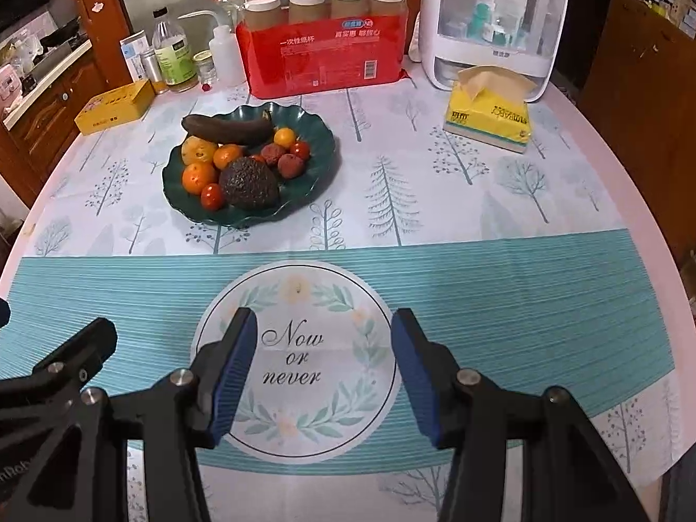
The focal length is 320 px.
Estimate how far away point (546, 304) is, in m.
0.28
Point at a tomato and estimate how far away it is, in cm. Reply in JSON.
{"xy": [212, 200], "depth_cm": 36.2}
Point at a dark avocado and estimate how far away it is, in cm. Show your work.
Pixel: (248, 184)
Edges: (221, 188), (276, 178)
Size in pixels = sqrt((276 - 221)^2 + (188 - 178)^2) = 56 px
Physical size ≈ 6.3 cm
Distance = focal length * physical size / size in pixels = 320 * 6.3 / 56 = 36.0 cm
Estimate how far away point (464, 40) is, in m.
0.43
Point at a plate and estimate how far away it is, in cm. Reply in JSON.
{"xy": [297, 190], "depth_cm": 37.6}
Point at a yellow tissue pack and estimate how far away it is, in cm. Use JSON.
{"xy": [486, 107], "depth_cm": 39.9}
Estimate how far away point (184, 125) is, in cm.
36.4
